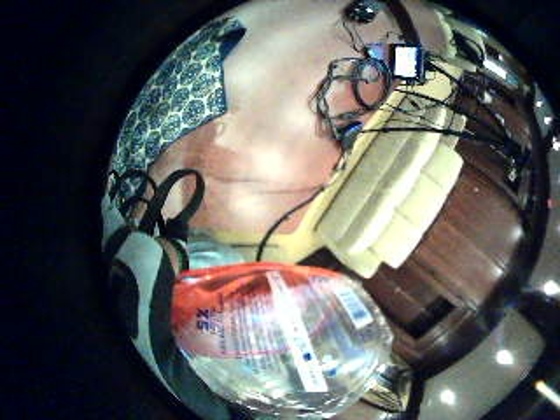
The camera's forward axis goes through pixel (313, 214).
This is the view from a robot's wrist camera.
Question: Next: depth of the point at [328, 212] minus depth of the point at [252, 100].
Options: 4557 mm | 2193 mm | 1056 mm
Answer: 1056 mm

Question: Next: depth of the point at [357, 161] minus depth of the point at [261, 98].
Options: 1880 mm | 907 mm
Answer: 907 mm

Question: Could you tell me how far apart the point at [252, 100] and the point at [333, 202] really are?
Options: 1080 mm | 351 mm | 200 mm | 616 mm
Answer: 1080 mm

Question: distance camera the point at [333, 202]
Options: 5467 mm | 1204 mm | 2566 mm
Answer: 1204 mm

Question: Estimate depth: the point at [401, 181].
Options: 905 mm | 266 mm | 490 mm
Answer: 905 mm

Question: Check whether the distance from the camera to the point at [399, 231] is below 2000 mm.
Options: No | Yes
Answer: Yes

Question: If I drew a straight line from the point at [399, 231] to the point at [401, 181], how long would it be?
Options: 726 mm | 440 mm
Answer: 440 mm

